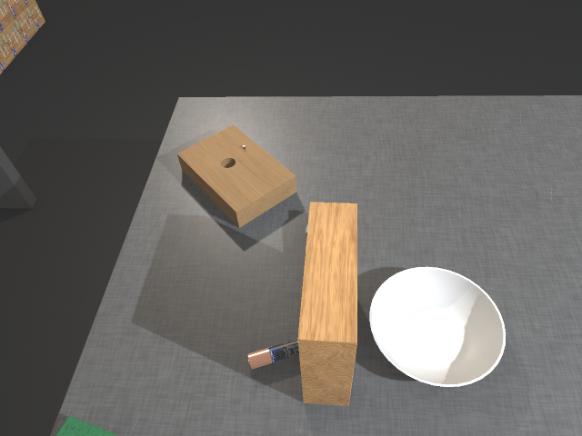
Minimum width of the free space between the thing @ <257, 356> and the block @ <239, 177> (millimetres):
232
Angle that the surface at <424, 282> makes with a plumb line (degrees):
44
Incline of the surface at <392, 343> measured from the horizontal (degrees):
35
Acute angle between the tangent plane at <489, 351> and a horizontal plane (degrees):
48
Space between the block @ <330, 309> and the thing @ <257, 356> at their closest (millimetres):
8
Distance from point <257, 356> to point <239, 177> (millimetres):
325
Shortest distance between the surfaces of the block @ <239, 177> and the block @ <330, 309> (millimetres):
165
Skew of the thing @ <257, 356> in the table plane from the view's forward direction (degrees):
77
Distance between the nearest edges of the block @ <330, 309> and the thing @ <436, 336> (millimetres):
25
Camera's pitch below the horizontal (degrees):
49
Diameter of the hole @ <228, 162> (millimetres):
27
